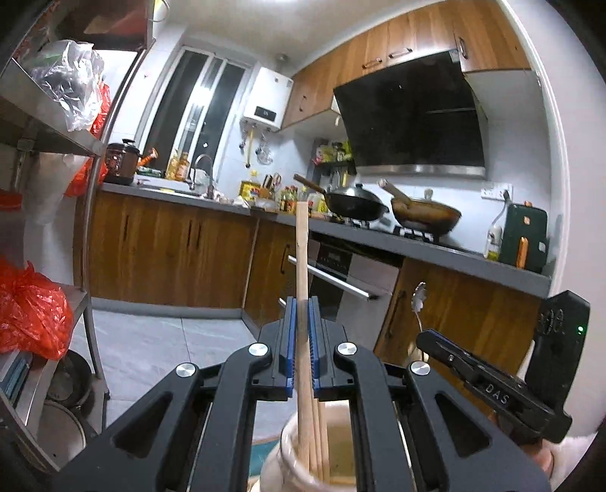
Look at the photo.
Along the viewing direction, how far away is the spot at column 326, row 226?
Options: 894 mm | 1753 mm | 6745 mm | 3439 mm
894 mm
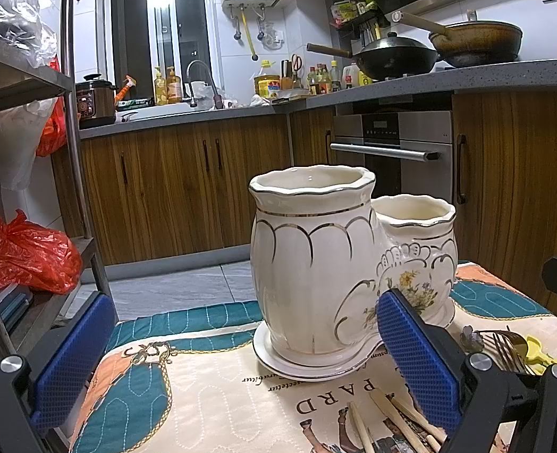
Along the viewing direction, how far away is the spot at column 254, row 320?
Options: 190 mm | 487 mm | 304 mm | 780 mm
304 mm
